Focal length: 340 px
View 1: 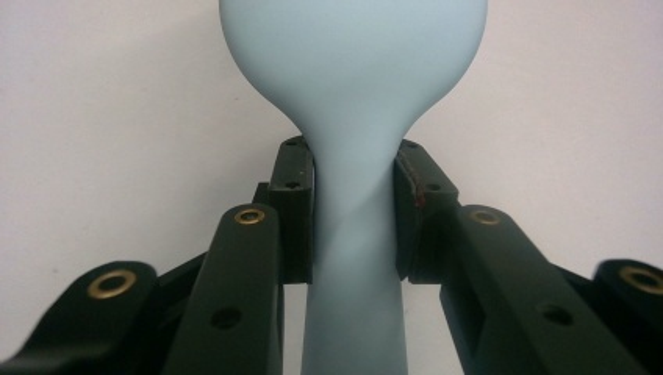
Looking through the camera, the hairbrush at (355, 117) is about 8.8 centimeters away.
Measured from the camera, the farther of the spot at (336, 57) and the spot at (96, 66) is the spot at (96, 66).
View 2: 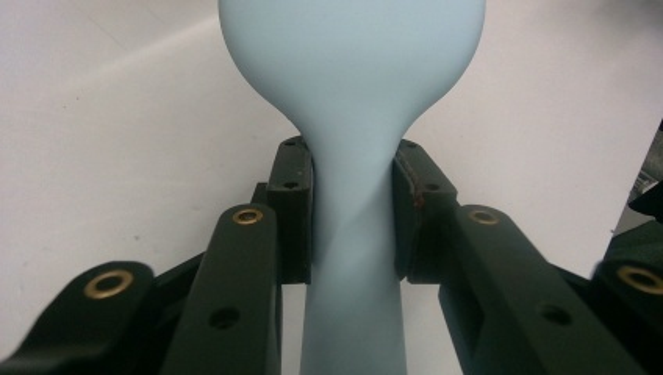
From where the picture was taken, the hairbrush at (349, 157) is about 9.4 centimeters away.
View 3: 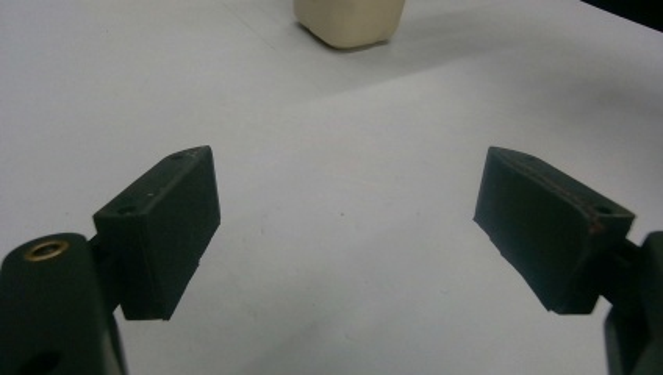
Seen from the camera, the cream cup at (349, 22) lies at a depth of 27.6 centimeters.
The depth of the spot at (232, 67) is 26.0 centimeters.
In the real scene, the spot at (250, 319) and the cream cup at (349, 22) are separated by 23.9 centimeters, point to point.
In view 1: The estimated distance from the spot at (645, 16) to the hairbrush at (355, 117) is 33.4 centimeters.
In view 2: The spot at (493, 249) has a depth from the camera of 6.6 centimeters.
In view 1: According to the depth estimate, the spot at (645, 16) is 27.6 centimeters from the camera.
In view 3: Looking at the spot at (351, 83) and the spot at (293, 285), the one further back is the spot at (351, 83).
